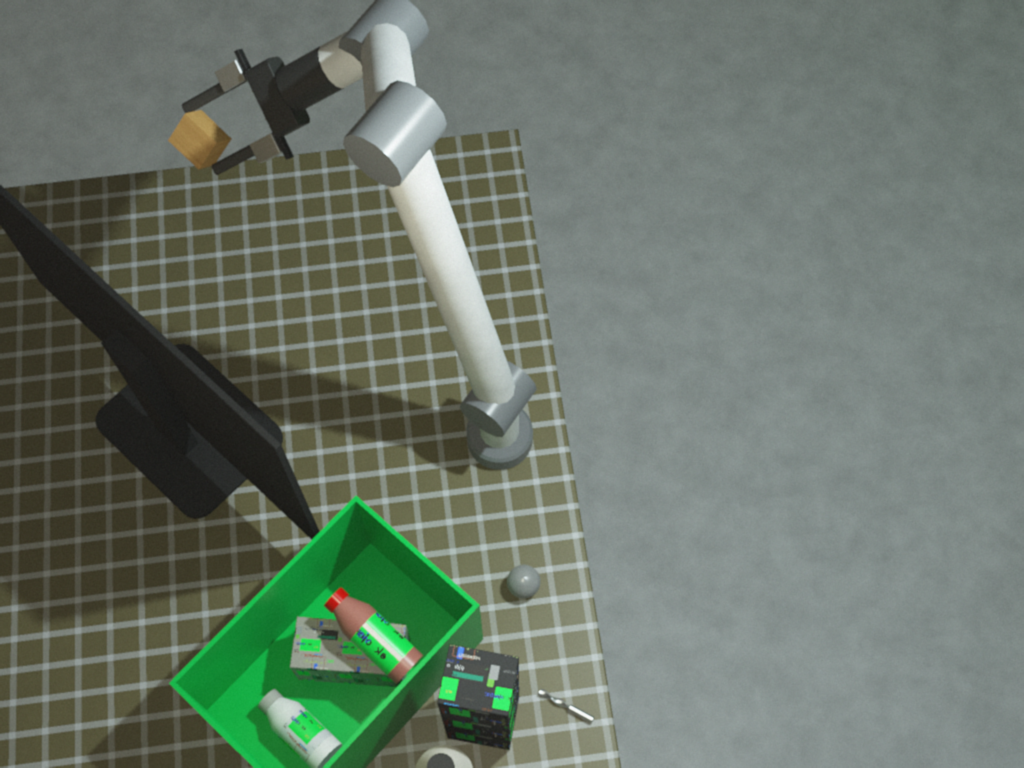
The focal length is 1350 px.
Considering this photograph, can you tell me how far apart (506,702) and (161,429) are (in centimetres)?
62.7

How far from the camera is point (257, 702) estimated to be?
167.6 centimetres

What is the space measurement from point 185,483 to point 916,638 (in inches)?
60.71

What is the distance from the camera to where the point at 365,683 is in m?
1.674

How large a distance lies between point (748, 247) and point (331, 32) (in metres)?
1.133

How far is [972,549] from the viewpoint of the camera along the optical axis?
271.9 cm

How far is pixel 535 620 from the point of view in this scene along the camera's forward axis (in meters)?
1.719

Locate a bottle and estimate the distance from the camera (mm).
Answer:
[373,635], 1580 mm

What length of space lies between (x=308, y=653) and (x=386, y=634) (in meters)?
0.111

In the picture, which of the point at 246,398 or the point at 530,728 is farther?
the point at 246,398

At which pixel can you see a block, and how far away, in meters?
(199, 139), 1.557 meters

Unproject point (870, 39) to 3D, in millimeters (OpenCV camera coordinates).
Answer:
(860, -827, 3237)

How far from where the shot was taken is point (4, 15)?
328.1cm

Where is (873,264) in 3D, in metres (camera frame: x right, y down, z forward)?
(0.800, -0.265, 2.987)

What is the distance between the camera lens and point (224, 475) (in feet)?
5.875

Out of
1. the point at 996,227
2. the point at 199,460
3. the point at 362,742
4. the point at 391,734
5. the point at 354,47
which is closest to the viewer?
the point at 354,47

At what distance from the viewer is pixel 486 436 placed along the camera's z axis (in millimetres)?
1756

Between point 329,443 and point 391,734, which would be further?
point 329,443

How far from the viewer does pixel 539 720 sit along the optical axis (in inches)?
65.66
